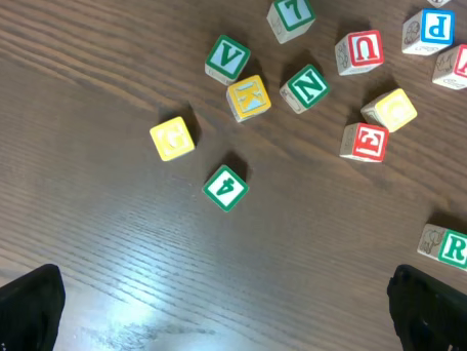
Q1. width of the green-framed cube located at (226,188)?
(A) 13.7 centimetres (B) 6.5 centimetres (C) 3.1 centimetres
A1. C

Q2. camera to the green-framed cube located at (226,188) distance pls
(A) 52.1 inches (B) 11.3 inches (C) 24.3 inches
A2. B

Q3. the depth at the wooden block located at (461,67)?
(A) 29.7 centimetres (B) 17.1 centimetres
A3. A

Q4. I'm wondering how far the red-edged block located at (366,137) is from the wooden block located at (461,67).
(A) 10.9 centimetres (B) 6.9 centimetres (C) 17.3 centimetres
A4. A

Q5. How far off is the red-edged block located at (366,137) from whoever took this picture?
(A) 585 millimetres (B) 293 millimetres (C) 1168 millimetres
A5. B

